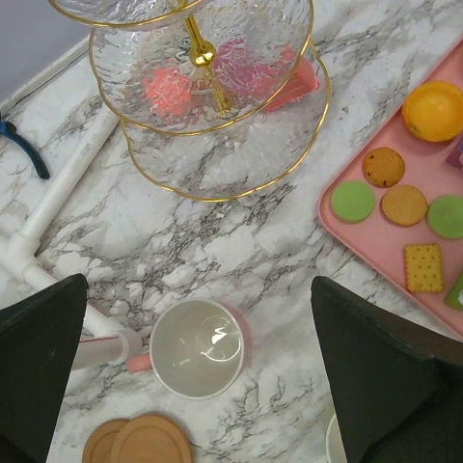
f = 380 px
**Relative to the TCP, is the brown coaster near (x=150, y=438) off to the right?**
No.

**how much further does the gripper need to advance to be level with the brown coaster near (x=150, y=438)**
0.9 centimeters.

